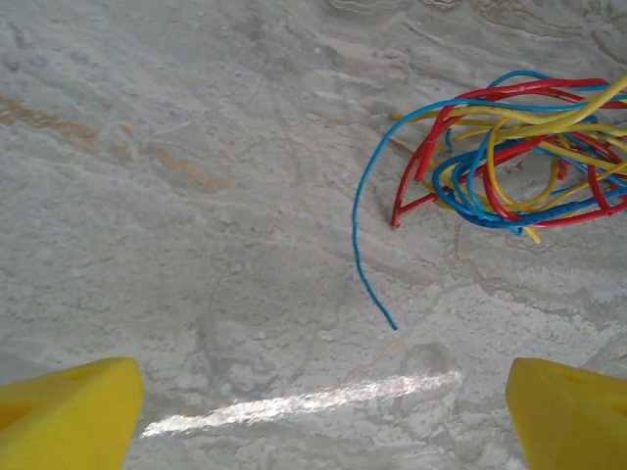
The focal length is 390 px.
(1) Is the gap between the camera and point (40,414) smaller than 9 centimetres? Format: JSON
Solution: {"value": true}
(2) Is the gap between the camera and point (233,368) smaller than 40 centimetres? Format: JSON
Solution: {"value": true}
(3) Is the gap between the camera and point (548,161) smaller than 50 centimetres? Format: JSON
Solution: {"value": true}
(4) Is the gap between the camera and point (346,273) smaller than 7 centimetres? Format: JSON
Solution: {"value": false}
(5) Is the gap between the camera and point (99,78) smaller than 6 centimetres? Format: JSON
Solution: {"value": false}
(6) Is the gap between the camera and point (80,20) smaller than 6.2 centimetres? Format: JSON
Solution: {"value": false}
